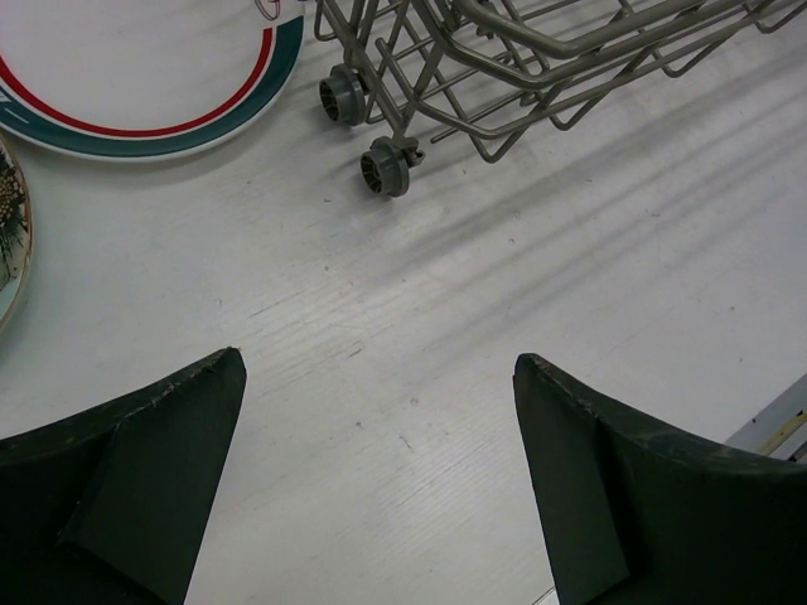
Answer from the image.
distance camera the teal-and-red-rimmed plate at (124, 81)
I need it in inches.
Close to 11.2 inches.

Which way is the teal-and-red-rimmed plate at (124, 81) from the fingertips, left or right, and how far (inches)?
It's 6.1 inches to the left.

